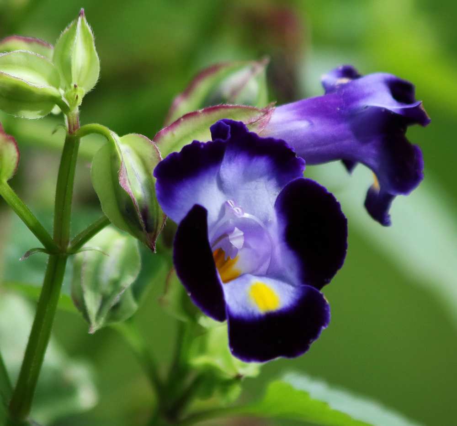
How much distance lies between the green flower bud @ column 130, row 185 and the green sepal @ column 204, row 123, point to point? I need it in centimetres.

It comes to 1.5 cm.

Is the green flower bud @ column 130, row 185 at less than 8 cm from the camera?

no

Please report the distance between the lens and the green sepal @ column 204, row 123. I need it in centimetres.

Maybe 12.1 cm.

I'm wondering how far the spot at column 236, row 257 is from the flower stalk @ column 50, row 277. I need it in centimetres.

The distance is about 2.4 cm.

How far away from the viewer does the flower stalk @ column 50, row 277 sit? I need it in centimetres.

Its depth is about 11.9 cm.

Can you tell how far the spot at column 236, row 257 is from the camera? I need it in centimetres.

I'd estimate 11.7 cm.

